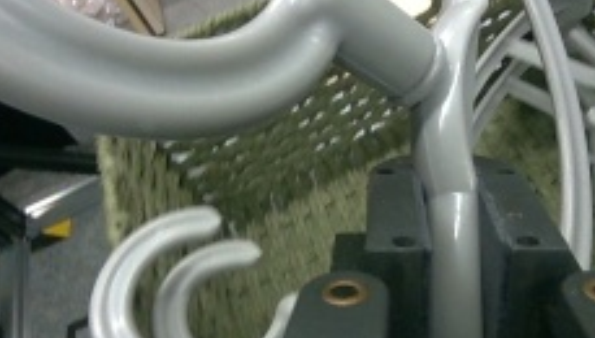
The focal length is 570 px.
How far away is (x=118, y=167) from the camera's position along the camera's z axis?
23.4 cm

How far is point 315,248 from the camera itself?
1.018 feet

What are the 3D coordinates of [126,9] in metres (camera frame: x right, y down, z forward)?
(-0.453, -0.434, 1.621)

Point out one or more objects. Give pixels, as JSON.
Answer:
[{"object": "smooth grey plastic hanger", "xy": [435, 100]}]

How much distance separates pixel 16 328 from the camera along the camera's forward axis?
3.994ft

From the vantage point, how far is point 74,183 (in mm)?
1384

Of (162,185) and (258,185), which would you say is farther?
(258,185)

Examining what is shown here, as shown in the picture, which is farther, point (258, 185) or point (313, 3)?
point (258, 185)

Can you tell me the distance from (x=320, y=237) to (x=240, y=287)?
0.163ft

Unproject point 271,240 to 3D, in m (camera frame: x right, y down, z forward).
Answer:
(-0.013, 0.040, 0.324)

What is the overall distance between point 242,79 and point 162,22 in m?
1.780

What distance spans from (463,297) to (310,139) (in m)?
0.246

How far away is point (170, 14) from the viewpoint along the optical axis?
5.814 ft

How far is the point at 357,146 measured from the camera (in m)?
0.336

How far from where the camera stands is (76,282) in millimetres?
1282

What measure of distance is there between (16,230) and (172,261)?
132.4 centimetres

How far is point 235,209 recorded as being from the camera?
13.41 inches

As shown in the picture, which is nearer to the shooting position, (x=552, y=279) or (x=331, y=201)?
(x=552, y=279)
